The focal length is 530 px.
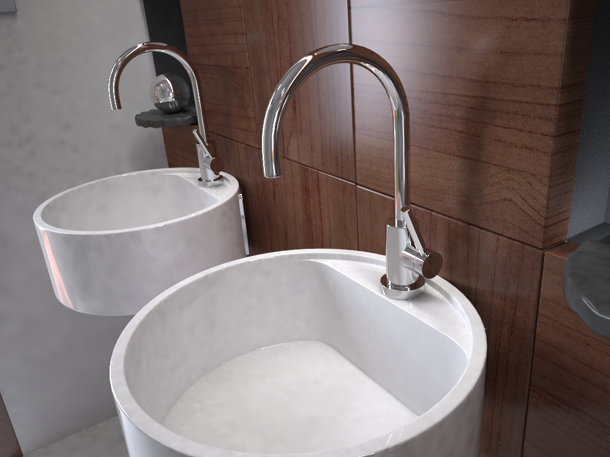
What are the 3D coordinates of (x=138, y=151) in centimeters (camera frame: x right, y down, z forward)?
(-49, -23, 155)

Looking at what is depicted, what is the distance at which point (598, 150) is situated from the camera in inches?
21.8

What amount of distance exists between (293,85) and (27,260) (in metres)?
1.25

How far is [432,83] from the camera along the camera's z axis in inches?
24.1

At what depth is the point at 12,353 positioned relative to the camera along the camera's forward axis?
152 cm

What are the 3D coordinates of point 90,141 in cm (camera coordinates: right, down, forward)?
(-60, -24, 147)

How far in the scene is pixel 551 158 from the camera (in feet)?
1.67

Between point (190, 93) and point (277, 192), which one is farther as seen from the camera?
point (190, 93)

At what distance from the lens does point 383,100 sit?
0.69 meters

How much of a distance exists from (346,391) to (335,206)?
0.29 metres

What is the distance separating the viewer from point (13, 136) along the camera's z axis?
1.36 meters

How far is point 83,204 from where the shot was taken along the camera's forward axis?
122cm

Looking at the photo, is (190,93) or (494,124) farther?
(190,93)

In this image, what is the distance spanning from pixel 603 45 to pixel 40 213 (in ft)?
3.23

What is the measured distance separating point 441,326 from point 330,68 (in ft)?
1.33

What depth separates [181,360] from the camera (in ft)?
2.41

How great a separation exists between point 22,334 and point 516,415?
1.39 meters

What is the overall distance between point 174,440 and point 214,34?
2.80 feet

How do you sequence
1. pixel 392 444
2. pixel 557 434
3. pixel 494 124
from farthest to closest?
pixel 557 434 → pixel 494 124 → pixel 392 444

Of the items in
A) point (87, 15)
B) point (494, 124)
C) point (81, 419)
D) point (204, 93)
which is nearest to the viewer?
point (494, 124)

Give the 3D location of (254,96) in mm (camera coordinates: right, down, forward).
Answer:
(-97, -252, 1002)

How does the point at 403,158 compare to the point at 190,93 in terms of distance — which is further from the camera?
the point at 190,93

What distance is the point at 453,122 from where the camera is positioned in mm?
601
